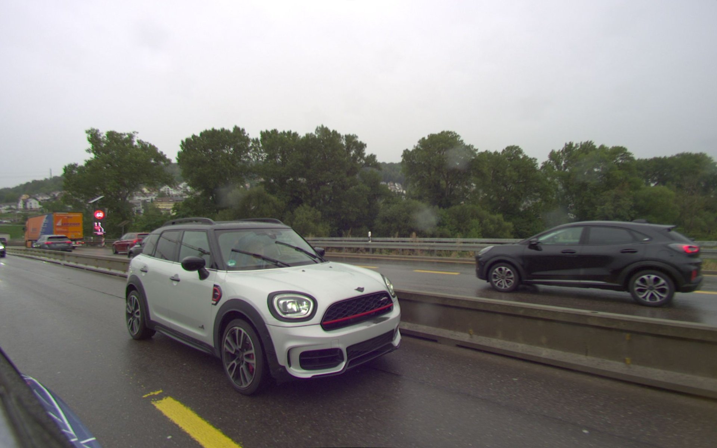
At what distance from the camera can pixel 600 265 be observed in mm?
7118

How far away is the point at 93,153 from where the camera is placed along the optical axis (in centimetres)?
7643

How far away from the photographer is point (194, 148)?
79000mm

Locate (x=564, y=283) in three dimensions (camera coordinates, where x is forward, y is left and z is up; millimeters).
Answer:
(7469, -4242, -1184)

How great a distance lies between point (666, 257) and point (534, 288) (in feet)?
7.35

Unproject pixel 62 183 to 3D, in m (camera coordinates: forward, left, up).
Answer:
(75.92, 59.09, 7.72)

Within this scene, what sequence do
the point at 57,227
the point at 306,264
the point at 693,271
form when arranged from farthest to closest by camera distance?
the point at 57,227 > the point at 693,271 > the point at 306,264

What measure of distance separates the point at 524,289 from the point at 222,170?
3100 inches

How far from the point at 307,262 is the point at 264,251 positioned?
27.5 inches

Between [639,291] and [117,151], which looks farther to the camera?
[117,151]

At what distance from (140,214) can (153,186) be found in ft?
20.9

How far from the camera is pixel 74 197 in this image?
256 feet

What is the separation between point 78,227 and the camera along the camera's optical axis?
129 feet

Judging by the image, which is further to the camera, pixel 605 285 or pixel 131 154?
pixel 131 154

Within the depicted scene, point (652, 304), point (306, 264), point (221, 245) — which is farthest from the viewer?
point (652, 304)

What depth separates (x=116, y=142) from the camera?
78.8 meters

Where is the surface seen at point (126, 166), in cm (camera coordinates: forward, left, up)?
(7427, 4521, 1091)

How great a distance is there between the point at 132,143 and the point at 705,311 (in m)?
91.4

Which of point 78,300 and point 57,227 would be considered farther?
point 57,227

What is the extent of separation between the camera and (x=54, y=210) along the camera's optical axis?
124 feet

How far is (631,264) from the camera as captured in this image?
6783mm

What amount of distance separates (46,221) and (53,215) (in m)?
3.85

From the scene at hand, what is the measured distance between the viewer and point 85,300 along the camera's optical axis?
8.10 m
